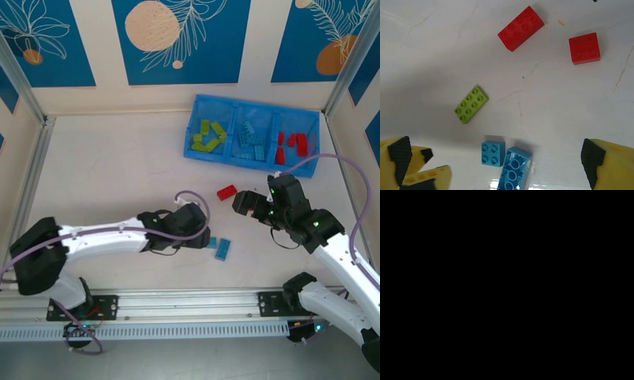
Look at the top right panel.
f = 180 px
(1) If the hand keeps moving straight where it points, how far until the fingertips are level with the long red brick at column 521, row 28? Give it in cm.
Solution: Looks like 20.4 centimeters.
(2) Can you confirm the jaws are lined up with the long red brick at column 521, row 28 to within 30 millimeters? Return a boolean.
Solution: False
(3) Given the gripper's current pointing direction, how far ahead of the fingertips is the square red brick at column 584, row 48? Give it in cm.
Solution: 14.8 centimeters forward.
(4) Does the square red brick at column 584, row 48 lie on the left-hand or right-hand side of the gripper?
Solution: Right, judging by the image.
